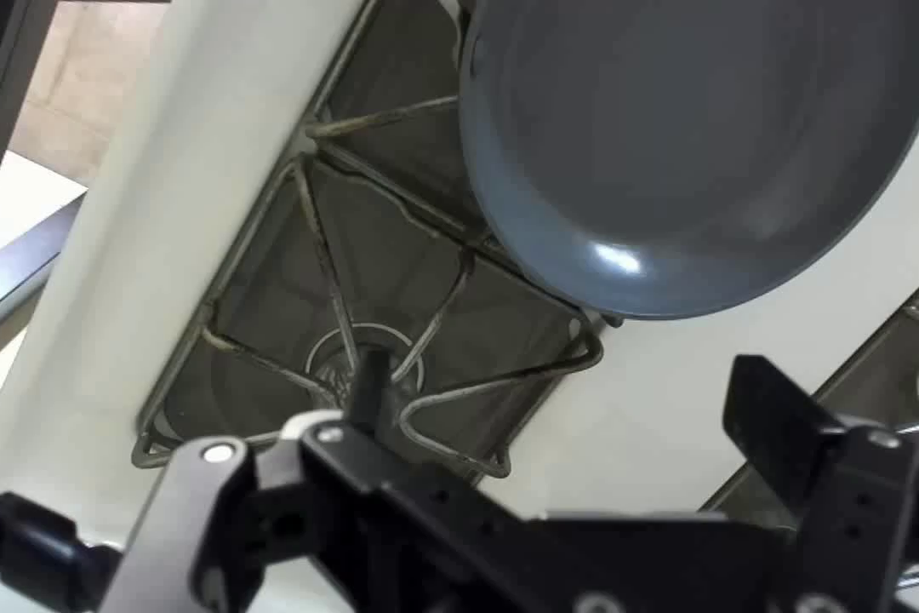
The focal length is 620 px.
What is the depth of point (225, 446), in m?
0.107
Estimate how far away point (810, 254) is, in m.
0.301
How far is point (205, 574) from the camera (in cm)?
8.2
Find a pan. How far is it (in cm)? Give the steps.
Position in the image: (691, 128)
Edges: (465, 159), (901, 159)
Apparent size = 901 - 465 = 436 px
True size ≈ 19.2 cm
Distance = focal length * true size / apparent size = 620 * 19.2 / 436 = 27.3 cm
